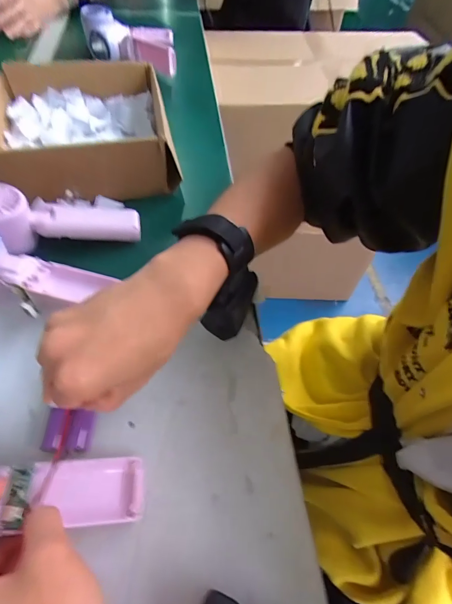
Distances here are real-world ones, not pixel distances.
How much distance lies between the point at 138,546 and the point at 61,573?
0.219 feet

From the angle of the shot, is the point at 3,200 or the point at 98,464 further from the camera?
the point at 3,200

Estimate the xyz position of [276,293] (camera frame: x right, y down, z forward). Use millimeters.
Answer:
(187, -15, 1249)

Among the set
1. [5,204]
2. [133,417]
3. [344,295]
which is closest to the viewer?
[133,417]

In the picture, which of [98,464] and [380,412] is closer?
[98,464]

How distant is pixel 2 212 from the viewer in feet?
1.126

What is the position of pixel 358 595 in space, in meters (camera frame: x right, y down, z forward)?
(0.140, 0.313, 0.327)

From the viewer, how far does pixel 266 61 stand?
0.900 meters

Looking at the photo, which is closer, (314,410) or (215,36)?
(314,410)

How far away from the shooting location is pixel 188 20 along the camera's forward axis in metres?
0.873

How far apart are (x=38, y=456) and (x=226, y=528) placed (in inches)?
5.95

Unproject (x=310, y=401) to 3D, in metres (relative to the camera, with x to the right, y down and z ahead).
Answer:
(0.100, 0.123, 0.390)

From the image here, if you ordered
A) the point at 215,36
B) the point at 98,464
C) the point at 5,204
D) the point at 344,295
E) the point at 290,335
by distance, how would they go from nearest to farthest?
the point at 98,464, the point at 5,204, the point at 290,335, the point at 215,36, the point at 344,295

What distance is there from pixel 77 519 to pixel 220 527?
98mm

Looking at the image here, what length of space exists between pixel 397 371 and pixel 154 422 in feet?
0.729

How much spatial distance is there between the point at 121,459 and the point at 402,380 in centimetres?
25.1

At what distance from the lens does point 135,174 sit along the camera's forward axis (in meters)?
0.426

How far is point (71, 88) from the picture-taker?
49.7cm

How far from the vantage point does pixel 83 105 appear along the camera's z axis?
51.9 cm

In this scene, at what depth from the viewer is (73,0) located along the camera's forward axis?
2.516ft

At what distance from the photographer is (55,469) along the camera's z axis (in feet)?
0.752

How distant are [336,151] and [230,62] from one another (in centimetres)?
75.9

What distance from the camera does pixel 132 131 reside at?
19.60 inches
